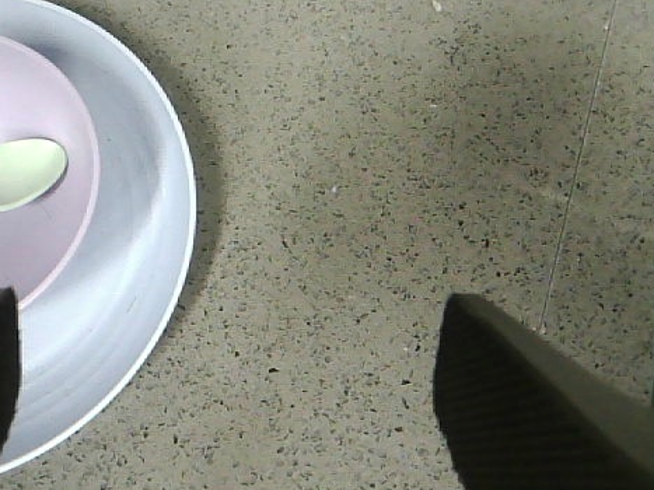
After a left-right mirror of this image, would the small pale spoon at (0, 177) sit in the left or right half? right
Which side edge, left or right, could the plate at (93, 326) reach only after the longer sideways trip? right
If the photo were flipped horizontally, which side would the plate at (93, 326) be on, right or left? right
